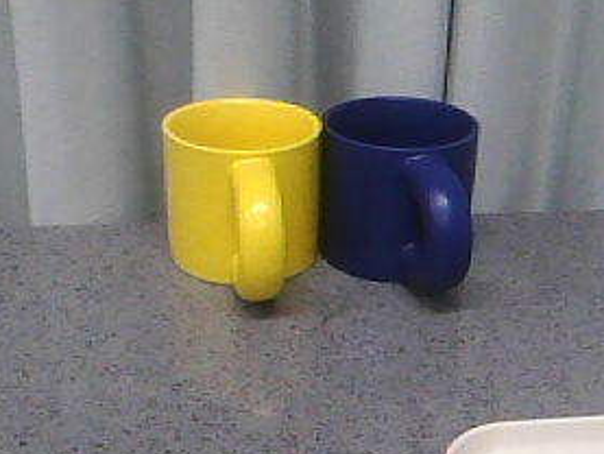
The physical width of the yellow mug near (238,153) comes out to 0.084 meters.
